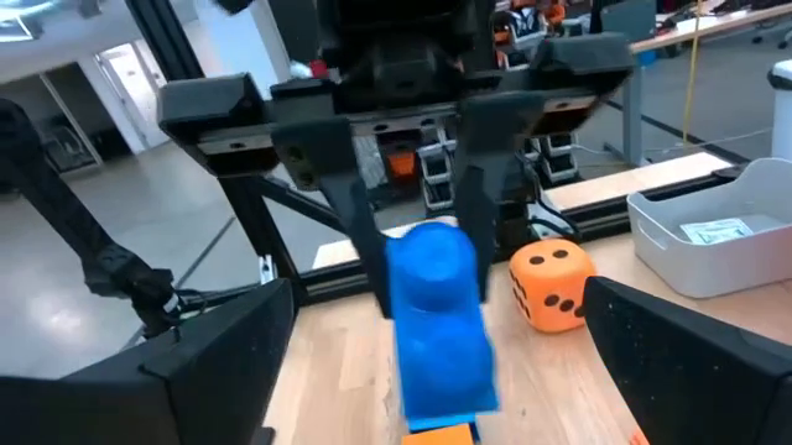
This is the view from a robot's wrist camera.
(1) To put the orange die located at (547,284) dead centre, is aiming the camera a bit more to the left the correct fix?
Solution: No
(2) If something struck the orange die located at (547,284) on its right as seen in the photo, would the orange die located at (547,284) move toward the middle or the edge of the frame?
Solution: The middle
